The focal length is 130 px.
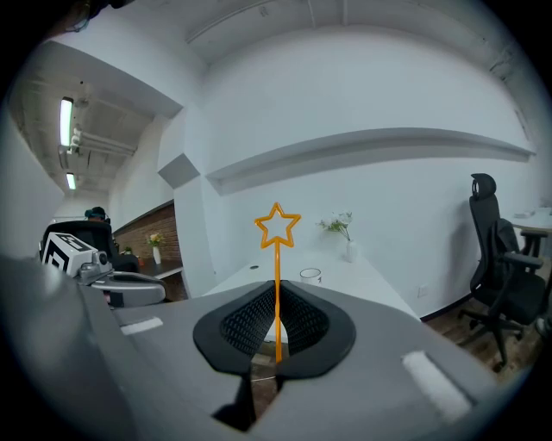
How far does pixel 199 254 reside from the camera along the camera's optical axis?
894 millimetres

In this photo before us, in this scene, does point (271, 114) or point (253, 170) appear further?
point (253, 170)

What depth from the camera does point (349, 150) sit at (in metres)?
0.735

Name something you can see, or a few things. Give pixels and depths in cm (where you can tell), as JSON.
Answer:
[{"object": "star stick", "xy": [277, 270]}, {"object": "cup", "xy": [310, 276], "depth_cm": 45.8}]

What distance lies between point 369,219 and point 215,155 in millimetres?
1152

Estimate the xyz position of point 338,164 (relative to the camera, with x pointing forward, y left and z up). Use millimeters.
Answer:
(763, -396, 351)

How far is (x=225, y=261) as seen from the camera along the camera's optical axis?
0.976 m

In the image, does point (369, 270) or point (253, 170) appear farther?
point (253, 170)

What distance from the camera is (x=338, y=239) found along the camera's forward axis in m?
0.782

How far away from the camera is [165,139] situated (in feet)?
2.739

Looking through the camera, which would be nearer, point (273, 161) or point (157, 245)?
point (273, 161)

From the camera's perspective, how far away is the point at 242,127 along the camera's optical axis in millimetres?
788

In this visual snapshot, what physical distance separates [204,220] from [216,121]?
2.655 ft

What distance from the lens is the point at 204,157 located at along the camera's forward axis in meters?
0.895

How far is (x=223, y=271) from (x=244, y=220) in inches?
17.32

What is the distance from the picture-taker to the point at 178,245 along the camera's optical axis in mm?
1291

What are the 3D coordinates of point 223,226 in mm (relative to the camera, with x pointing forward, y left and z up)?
(1027, 441, -65)

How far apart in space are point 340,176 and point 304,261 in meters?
0.606
